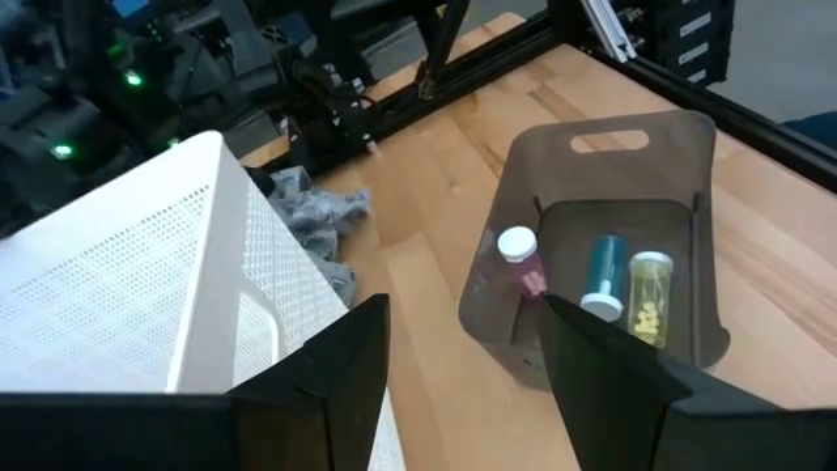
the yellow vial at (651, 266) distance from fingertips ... 22.5 centimeters
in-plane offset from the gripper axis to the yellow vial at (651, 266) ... right: 14.3 centimeters, down: 5.8 centimeters
